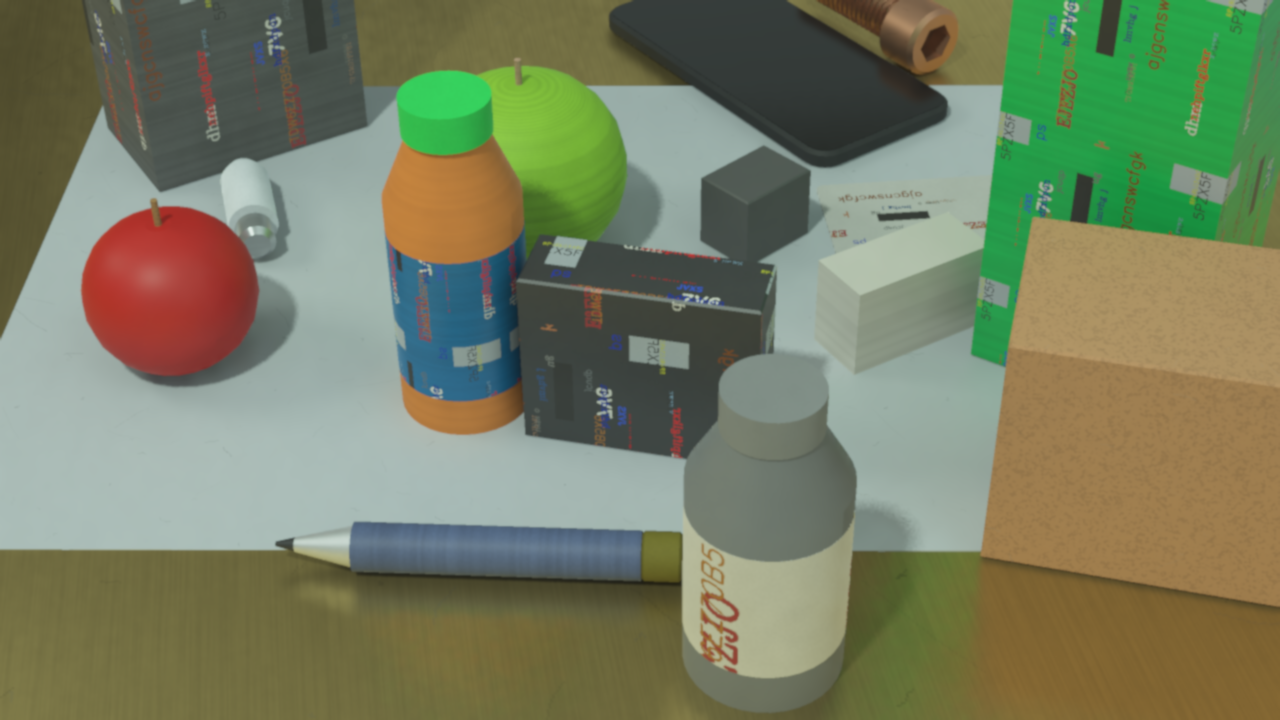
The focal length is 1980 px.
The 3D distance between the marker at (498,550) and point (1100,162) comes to 9.1 in.
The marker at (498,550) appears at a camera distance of 24.3 in.
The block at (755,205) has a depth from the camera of 29.3 in.
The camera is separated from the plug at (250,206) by 30.0 in.
